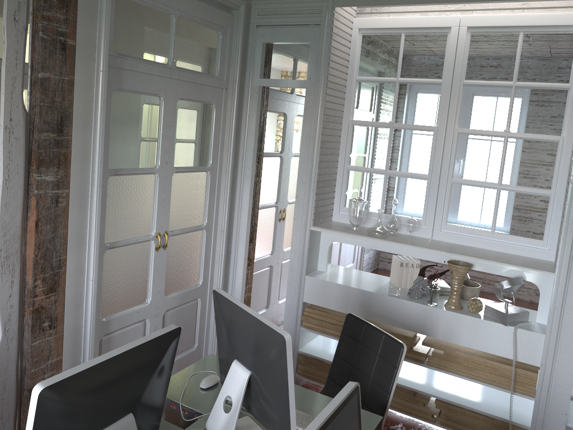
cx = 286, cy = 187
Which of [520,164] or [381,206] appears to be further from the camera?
[381,206]

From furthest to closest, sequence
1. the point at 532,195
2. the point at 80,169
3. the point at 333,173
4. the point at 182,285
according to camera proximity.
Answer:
the point at 333,173 > the point at 182,285 > the point at 532,195 > the point at 80,169

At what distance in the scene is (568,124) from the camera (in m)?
2.90

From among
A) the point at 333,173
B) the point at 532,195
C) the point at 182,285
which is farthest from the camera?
the point at 333,173

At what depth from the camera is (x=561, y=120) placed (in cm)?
295

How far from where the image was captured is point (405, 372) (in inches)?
131

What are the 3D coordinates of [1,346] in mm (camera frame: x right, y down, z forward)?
(-1300, 725, 2259)

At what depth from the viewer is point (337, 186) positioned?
3635mm

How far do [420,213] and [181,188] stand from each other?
1618mm

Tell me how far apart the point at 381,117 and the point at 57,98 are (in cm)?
209

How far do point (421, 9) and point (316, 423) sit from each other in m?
2.93

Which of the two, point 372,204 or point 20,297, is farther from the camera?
point 372,204

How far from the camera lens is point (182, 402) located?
1.97 m

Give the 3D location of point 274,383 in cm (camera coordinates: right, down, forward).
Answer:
(-4, 63, 160)

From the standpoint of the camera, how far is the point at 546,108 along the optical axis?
9.78ft

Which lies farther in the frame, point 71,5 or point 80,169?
point 80,169

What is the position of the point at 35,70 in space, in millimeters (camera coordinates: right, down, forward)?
(-1118, -518, 2206)

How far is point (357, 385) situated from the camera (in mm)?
1269

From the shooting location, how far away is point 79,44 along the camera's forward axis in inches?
92.4

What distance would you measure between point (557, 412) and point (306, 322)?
1.56 m

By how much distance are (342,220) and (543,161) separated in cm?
137

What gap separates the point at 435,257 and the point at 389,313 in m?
0.46

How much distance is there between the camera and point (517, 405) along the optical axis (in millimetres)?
3029
